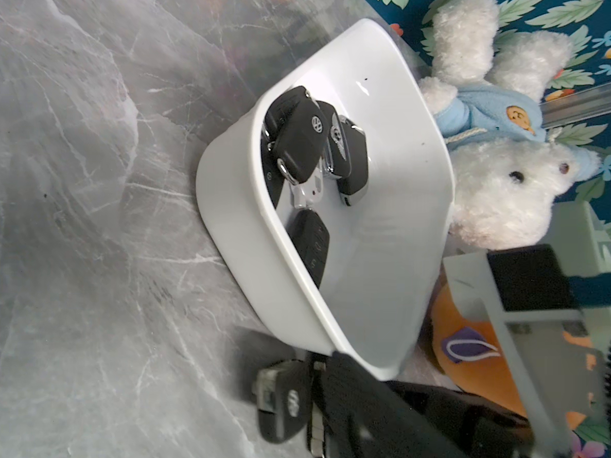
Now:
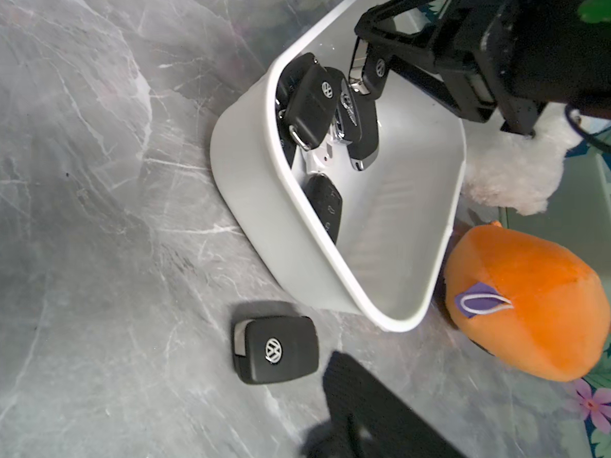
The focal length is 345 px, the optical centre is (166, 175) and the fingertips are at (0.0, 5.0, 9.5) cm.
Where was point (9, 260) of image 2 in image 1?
out of view
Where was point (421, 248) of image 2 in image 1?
[406, 289]
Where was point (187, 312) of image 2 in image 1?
[162, 345]
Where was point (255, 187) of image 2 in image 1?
[238, 220]
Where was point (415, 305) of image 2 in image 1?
[398, 348]
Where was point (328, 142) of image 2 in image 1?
[317, 175]
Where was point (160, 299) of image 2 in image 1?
[134, 331]
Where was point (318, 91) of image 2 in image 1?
[308, 125]
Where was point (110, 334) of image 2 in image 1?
[78, 366]
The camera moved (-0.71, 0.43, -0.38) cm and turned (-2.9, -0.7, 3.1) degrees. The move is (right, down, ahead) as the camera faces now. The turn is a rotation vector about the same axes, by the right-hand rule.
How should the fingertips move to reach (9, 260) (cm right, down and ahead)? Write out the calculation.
Same point in image 1: out of view, so can't triangulate
Depth ≈ 15.4 cm
Right of the camera ≈ -7.0 cm
Down from the camera ≈ 3.5 cm
Offset = (right, down, depth) − fingertips = (-7.0, 3.5, 15.4) − (0.0, 5.0, 9.5) = (-7.0, -1.5, 5.9) cm
Between the fingers? no
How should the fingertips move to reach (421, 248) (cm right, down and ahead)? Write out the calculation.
Same point in image 1: (406, 289)
Lens distortion: small, but non-square pixels can throw off triangulation
Depth ≈ 24.0 cm
Right of the camera ≈ 17.9 cm
Down from the camera ≈ 4.7 cm
Offset = (right, down, depth) − fingertips = (17.9, 4.7, 24.0) − (0.0, 5.0, 9.5) = (17.9, -0.3, 14.5) cm
Between the fingers? no
